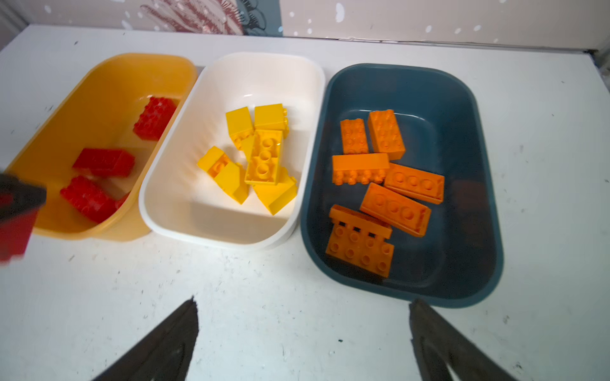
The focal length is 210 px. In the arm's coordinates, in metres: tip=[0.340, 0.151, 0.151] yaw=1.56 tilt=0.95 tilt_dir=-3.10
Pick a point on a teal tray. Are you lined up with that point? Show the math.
Teal tray: at (455, 109)
Going straight down, the gripper lands at: (315, 310)
Error right in the picture ≈ 0.171 m
Error up in the picture ≈ 0.197 m
Picture right, in the arm's axes = (cos(yaw), sin(yaw)) = (cos(1.56), sin(1.56)) = (0.011, 1.000)
Picture up, in the arm's axes = (-sin(yaw), cos(yaw)) = (-1.000, 0.011)
Move = error right × picture right + error up × picture up = 0.171 × (0.011, 1.000) + 0.197 × (-1.000, 0.011) = (-0.195, 0.173) m
New position = tip + move = (0.340, 0.151) + (-0.195, 0.173) = (0.145, 0.324) m
Length of the move = √((-0.195)² + 0.173²) = 0.261 m
Lined up (within 0.02 m)? 0.261 ≥ 0.02, so no
